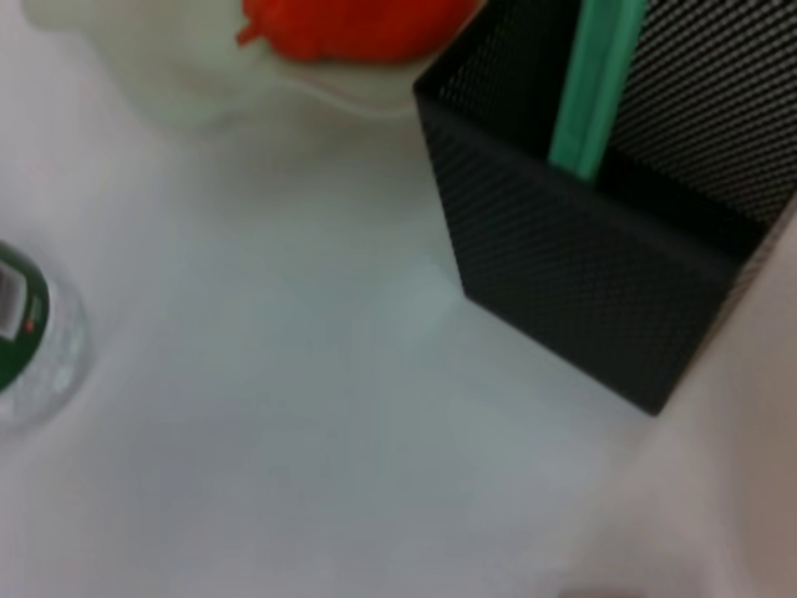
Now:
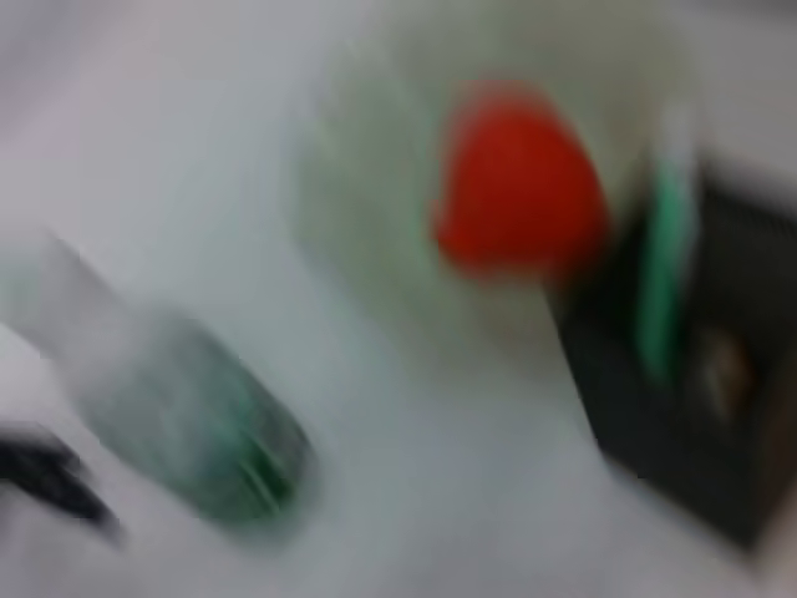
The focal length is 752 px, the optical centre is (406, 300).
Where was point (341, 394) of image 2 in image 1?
[92, 178]
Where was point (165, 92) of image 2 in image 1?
out of view
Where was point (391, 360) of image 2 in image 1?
[165, 129]
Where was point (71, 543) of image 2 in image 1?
out of view
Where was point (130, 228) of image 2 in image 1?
out of view
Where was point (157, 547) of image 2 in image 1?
out of view
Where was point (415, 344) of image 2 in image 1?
[199, 105]
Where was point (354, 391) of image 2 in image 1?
[110, 175]
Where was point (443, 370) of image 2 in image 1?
[242, 144]
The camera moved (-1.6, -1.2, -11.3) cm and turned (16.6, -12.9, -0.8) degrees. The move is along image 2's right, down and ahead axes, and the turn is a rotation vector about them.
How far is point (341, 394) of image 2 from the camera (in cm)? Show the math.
In image 1: (92, 178)
Lens distortion: small
Without the rotation = (92, 178) rotated by (-16.6, 12.9, 0.8) degrees = (279, 396)
Parallax in x = 279 - 341 = -62 px
Pixels from centre = 279 - 406 = -127 px
Depth = (focal length · move right - pixels from centre · move ahead) / parallax = (752 · (-1.6) - (-127) · (-11.3)) / (-62) = (-1203.2 - 1435.1) / (-62) = -2638.3 / (-62) = 42.6 cm
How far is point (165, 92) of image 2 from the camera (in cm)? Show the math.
In image 1: out of view, so can't triangulate
Depth ≈ 69.9 cm
